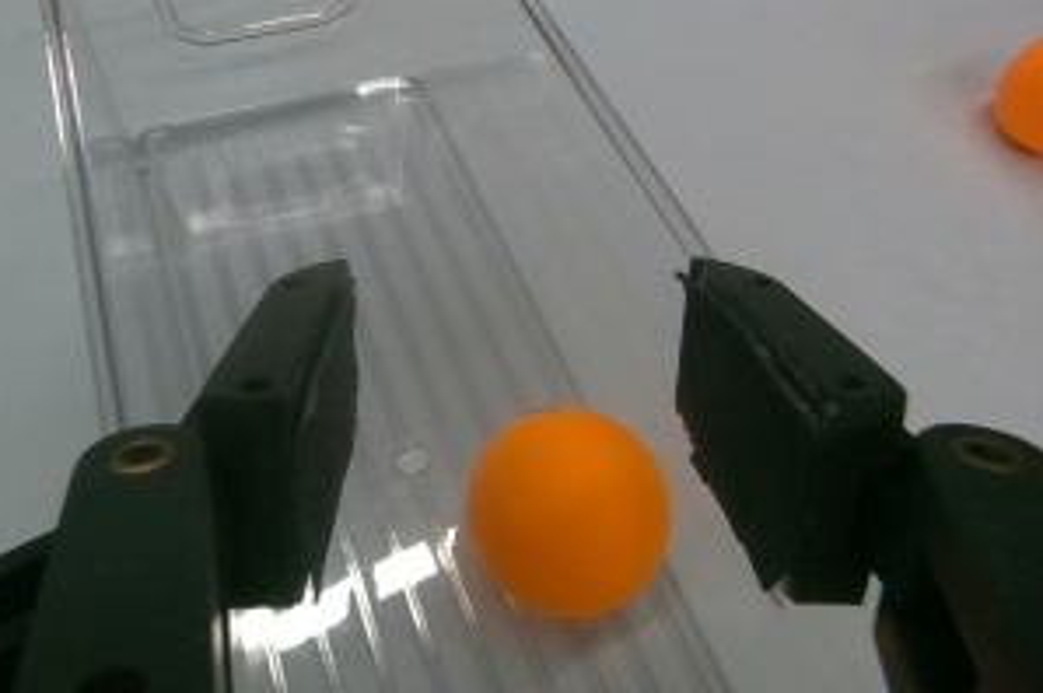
the orange ball @ (x=565, y=498) grasp width: 0.040 m.
camera depth of the orange ball @ (x=565, y=498): 0.142 m.
